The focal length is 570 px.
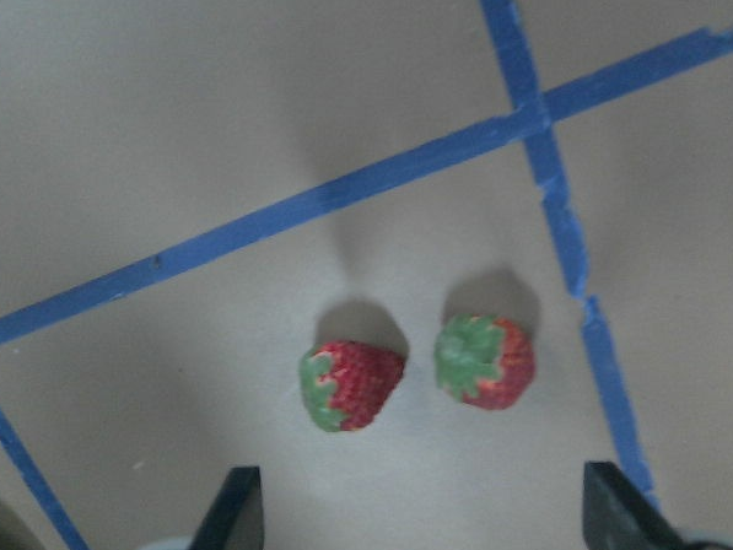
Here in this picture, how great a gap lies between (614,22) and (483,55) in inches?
1.52

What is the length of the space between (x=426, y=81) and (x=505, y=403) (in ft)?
0.338

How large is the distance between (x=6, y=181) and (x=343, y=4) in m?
0.136

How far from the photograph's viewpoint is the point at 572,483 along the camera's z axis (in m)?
0.211

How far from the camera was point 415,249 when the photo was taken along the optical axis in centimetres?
19.3

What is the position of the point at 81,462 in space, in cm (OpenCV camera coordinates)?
(-11.9, 7.8, 24.0)

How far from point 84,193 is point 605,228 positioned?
17.9cm

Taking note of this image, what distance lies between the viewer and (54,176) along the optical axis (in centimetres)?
20.3

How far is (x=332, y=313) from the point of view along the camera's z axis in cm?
20.4

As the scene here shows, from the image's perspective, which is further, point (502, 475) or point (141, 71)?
point (502, 475)

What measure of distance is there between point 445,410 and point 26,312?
0.540 ft

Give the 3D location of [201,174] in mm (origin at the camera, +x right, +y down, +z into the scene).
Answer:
(-56, -34, 196)

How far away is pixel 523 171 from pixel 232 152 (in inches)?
3.77

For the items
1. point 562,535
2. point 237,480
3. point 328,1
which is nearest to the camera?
point 237,480

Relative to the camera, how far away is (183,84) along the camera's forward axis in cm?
18.8

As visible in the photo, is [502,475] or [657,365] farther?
[502,475]

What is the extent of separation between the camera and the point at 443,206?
0.616ft

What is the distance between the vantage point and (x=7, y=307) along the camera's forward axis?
222 mm

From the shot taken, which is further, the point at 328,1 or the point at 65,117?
the point at 65,117

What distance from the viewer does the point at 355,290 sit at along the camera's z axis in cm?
20.1

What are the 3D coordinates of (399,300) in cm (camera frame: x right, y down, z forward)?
(1.2, 0.9, 20.0)

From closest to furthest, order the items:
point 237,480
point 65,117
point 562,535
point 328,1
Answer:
point 237,480, point 328,1, point 65,117, point 562,535

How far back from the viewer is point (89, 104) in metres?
0.194
